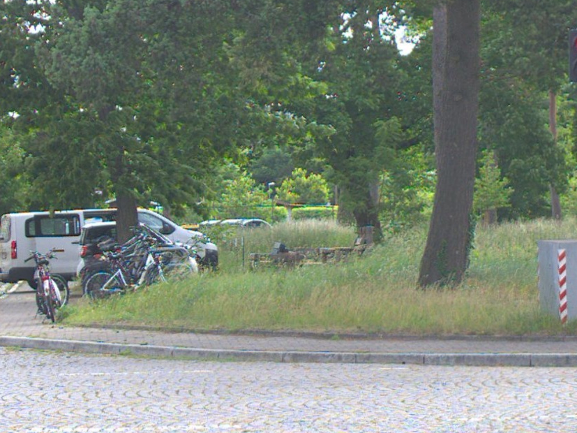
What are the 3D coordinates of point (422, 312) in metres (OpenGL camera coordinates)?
(1.63, -1.16, -29.10)

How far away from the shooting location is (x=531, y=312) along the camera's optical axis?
28.2m

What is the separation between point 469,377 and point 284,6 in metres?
10.1

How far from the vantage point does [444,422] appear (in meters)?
17.3

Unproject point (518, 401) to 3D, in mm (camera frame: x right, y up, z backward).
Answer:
(1800, -1441, -18794)

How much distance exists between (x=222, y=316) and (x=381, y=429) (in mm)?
14226

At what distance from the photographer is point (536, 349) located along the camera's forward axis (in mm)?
25687

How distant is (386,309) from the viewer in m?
29.3

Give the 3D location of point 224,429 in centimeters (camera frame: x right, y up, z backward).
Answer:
(-46, -150, -1698)

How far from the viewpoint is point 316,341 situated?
27.9 meters

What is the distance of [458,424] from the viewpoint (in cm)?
1715

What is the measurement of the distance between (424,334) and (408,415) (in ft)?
32.0

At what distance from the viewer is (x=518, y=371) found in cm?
2272

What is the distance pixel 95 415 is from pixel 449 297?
15.1m

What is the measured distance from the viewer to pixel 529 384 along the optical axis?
2010cm

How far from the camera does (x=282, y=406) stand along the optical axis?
1856 centimetres

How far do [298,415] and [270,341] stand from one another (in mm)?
10243
